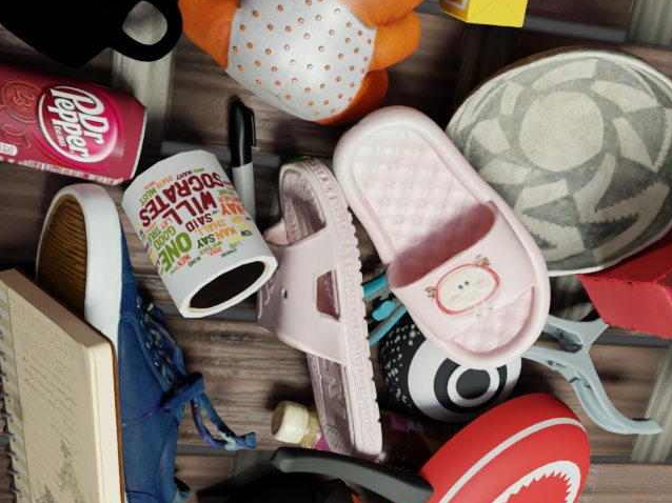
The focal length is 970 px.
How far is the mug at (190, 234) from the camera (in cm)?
68.4
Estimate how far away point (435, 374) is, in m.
0.75
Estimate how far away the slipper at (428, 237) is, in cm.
68.6
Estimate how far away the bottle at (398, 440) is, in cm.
80.6
